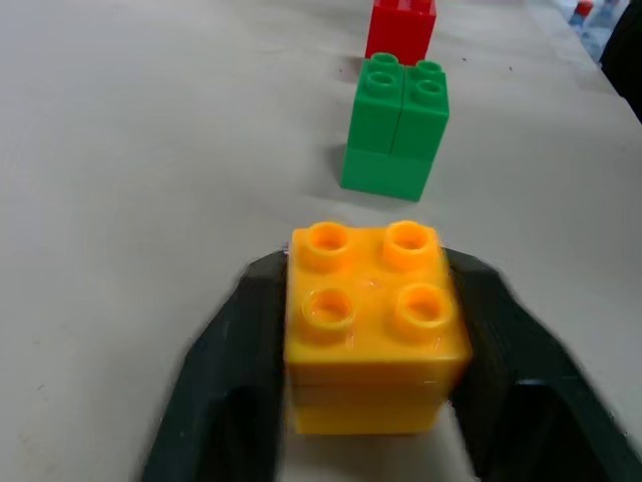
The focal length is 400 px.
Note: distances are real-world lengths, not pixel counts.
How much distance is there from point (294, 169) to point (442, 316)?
0.351 feet

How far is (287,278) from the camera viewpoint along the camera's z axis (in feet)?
0.274

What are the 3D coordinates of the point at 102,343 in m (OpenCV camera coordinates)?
(-0.057, 0.027, 0.104)

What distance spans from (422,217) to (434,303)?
8.2 centimetres

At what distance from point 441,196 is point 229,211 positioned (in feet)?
0.273

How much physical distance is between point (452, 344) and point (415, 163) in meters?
0.087

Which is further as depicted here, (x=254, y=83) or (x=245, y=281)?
(x=254, y=83)

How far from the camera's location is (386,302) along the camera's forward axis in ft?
0.247

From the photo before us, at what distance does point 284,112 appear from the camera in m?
0.190

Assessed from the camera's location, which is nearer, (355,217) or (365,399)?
(365,399)

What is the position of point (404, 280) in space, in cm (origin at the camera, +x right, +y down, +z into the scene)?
(1.7, 0.8, 7.9)

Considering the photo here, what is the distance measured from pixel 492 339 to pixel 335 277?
0.101ft

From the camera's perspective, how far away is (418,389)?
74 mm

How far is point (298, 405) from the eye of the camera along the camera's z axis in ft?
0.261

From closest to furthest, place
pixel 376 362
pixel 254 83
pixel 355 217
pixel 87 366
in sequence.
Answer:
pixel 376 362
pixel 87 366
pixel 355 217
pixel 254 83

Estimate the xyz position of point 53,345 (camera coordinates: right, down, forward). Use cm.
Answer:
(-7.0, 2.7, 10.3)

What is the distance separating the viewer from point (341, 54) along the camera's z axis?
236mm

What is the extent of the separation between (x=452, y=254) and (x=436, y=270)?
0.011 meters

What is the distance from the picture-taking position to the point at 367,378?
0.234ft

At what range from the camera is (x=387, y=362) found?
68 millimetres

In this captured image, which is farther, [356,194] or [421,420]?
[356,194]

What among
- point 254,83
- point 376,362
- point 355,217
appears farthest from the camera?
point 254,83

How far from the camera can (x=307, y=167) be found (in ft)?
0.537
